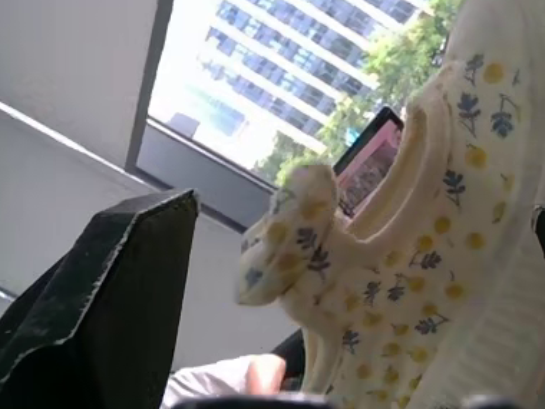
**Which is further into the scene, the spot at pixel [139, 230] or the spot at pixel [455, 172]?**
The spot at pixel [455, 172].

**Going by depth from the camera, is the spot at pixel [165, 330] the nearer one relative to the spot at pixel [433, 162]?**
Yes.

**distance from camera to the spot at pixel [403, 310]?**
Around 6.3 inches.

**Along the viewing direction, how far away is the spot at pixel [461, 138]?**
Around 5.8 inches.

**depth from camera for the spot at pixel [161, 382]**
Around 3.2 inches.

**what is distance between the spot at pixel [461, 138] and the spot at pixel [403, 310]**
Around 2.0 inches.

